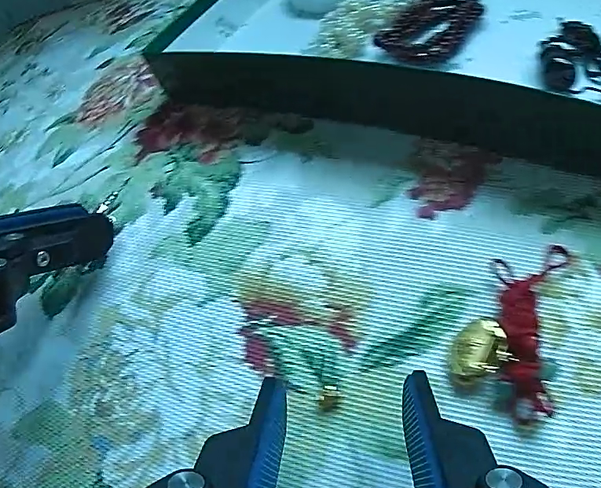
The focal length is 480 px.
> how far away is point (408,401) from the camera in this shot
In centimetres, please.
The depth is 10.7 cm.
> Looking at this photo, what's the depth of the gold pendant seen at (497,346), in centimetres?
Looks like 12.9 cm.
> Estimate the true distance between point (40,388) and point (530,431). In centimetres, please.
Approximately 18.4 cm.
